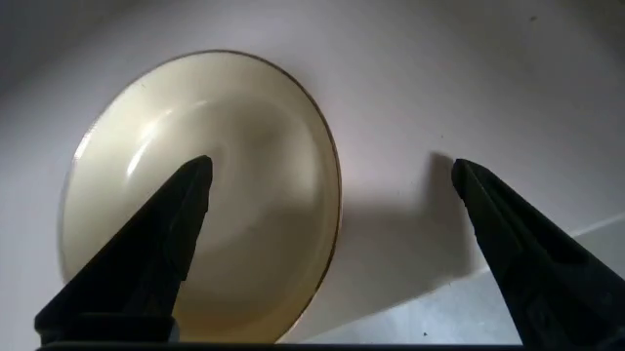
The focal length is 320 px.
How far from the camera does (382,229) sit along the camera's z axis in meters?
0.151

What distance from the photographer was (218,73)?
0.551 ft

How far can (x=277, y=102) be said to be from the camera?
16.3cm

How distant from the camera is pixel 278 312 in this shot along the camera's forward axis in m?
0.149

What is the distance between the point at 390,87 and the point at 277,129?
0.061 metres

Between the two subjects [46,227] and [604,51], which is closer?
[604,51]

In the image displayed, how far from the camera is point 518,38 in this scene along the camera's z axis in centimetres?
14.6

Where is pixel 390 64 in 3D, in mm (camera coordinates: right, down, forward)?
(41, -57, 164)

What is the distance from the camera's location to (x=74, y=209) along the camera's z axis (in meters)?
0.168

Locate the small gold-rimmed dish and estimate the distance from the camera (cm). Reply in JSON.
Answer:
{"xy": [254, 195], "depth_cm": 16.9}

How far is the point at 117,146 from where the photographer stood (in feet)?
0.589

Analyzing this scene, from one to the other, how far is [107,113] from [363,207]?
5.69 inches

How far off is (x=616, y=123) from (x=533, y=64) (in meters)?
0.040

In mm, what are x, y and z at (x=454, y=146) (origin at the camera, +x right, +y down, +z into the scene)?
(66, -13, 147)

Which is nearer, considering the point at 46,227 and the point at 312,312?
the point at 312,312

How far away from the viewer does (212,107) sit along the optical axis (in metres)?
0.175

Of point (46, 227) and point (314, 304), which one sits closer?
point (314, 304)
